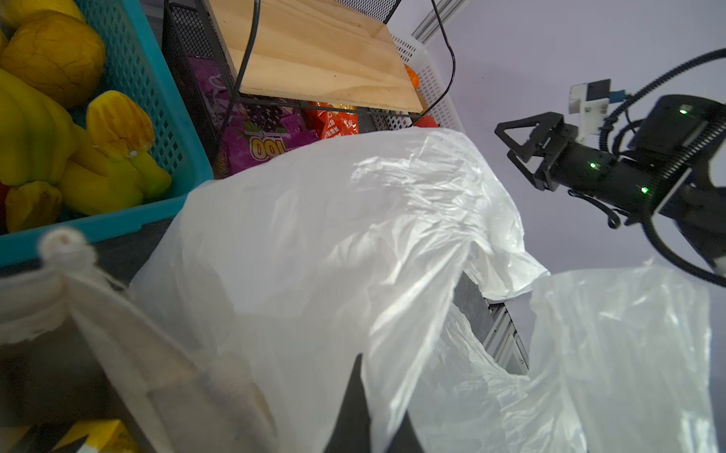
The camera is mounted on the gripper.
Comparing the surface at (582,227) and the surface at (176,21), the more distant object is the surface at (582,227).
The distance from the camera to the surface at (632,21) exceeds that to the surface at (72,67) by 227mm.
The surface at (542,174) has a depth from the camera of 370mm.
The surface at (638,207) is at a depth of 305mm.
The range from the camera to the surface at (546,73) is 559mm.
